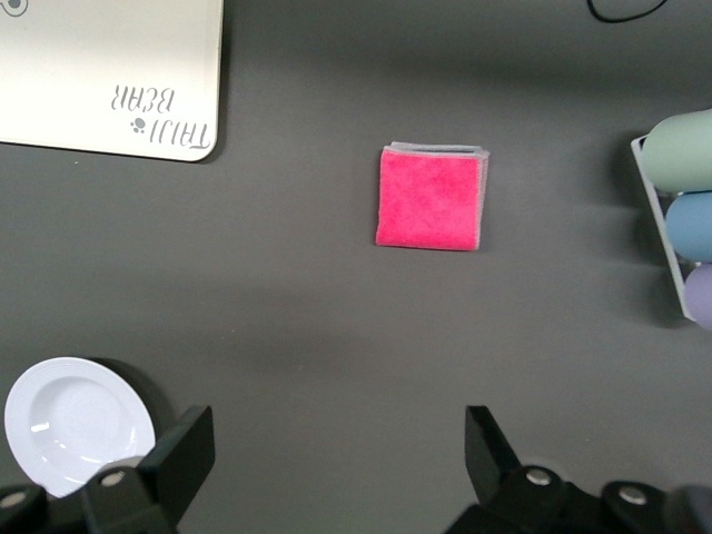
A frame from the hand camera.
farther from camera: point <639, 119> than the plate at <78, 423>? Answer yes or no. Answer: no
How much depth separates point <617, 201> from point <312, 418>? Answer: The range offset of point <312, 418> beyond point <617, 201> is 8.8 cm.
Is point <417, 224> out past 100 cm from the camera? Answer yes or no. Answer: no
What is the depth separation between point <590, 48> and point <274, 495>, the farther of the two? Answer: Compared with point <590, 48>, point <274, 495> is farther from the lens by 13.8 cm.
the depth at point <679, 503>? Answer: The camera sees point <679, 503> at a depth of 12.6 cm.
